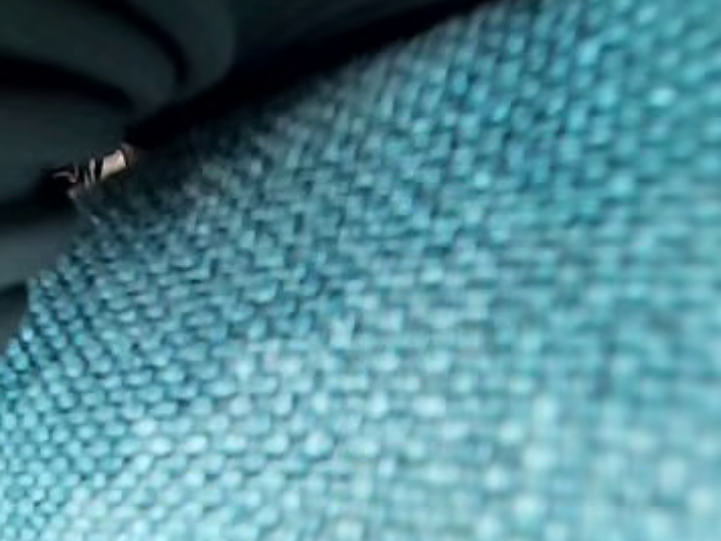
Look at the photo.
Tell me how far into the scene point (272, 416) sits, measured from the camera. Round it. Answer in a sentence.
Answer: It's roughly 6 centimeters from the lens.
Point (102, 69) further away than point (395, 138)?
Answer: No.
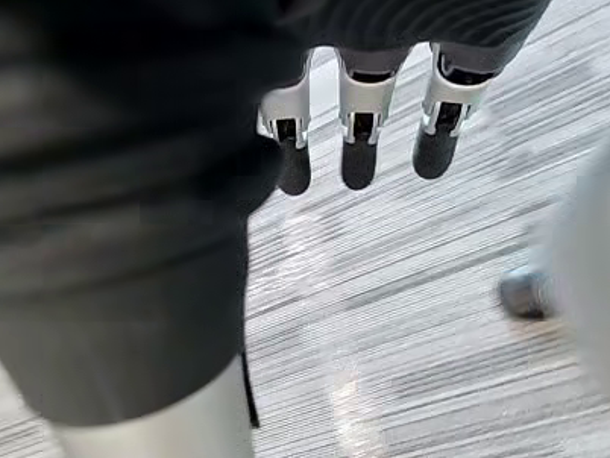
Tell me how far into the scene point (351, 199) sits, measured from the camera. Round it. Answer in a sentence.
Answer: It's roughly 58 centimeters from the lens.
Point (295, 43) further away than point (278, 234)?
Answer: No.
